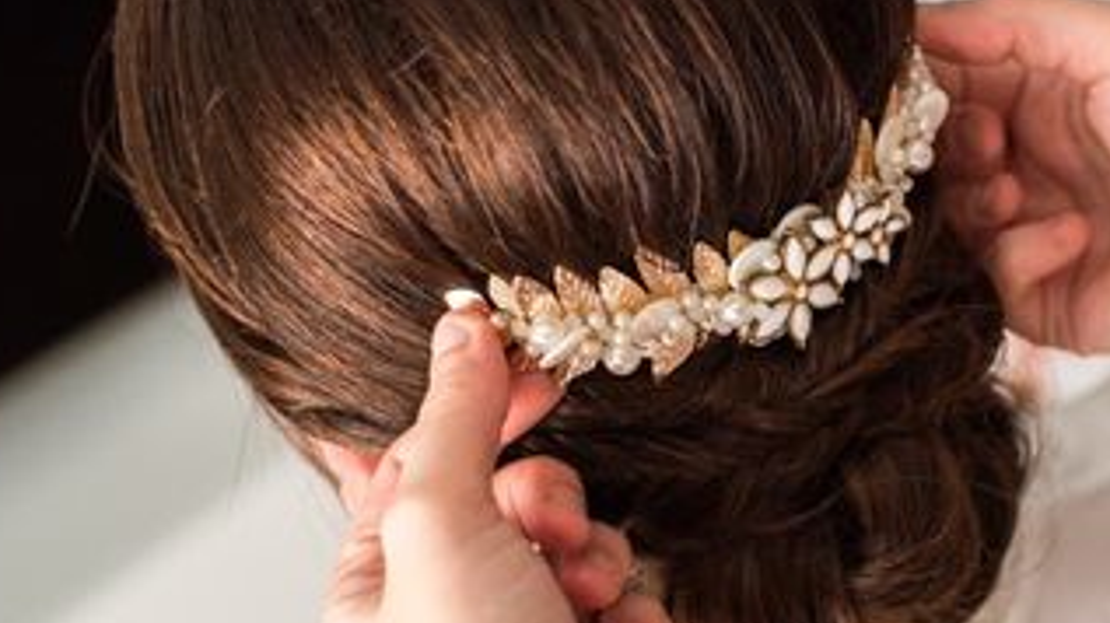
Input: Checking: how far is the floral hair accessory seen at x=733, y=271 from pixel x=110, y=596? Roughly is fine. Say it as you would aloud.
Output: seventy-six centimetres
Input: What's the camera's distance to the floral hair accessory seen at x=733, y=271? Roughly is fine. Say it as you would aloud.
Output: seventy-nine centimetres
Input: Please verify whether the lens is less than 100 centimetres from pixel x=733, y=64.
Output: yes
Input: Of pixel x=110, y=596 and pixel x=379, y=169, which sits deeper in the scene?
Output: pixel x=110, y=596
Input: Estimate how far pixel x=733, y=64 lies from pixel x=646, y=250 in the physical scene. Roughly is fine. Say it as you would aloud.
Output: five centimetres
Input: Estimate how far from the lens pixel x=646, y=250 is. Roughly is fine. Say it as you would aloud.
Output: seventy-seven centimetres
